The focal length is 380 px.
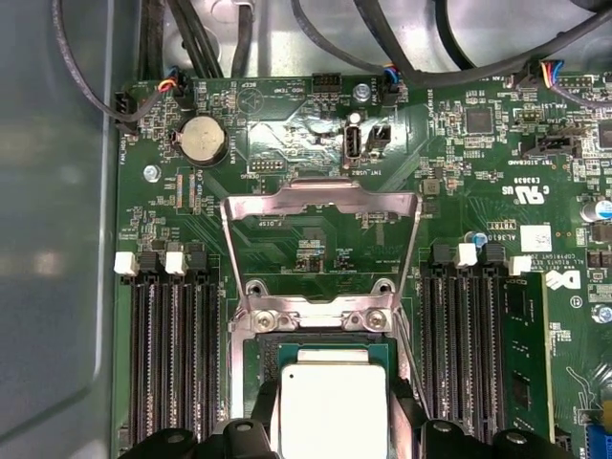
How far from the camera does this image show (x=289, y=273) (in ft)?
0.540

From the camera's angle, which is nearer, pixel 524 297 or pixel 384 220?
pixel 524 297

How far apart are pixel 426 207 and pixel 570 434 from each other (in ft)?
0.351

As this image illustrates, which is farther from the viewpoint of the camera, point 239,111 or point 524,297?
point 239,111

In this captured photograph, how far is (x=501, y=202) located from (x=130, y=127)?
0.166 m

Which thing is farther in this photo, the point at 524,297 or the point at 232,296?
the point at 232,296

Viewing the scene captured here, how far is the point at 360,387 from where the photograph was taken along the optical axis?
139 millimetres

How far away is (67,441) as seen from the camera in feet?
0.450

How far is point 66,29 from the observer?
14.0 cm

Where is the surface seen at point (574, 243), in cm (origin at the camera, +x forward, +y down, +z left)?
(16.3, 0.4, -11.7)

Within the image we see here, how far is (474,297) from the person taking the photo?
0.518 ft

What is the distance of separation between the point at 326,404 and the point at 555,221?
124 mm

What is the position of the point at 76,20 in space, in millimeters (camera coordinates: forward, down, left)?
(145, -83, 89)

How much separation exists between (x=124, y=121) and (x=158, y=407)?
12.3 centimetres

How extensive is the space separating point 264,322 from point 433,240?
0.080 metres

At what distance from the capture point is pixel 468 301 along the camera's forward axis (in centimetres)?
15.8

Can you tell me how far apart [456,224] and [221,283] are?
105 mm

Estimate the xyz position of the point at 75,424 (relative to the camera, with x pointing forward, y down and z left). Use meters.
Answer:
(0.141, 0.071, 0.087)

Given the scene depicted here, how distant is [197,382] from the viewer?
6.31 inches

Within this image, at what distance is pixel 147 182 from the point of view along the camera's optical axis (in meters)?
0.169

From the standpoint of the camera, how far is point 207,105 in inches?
6.74
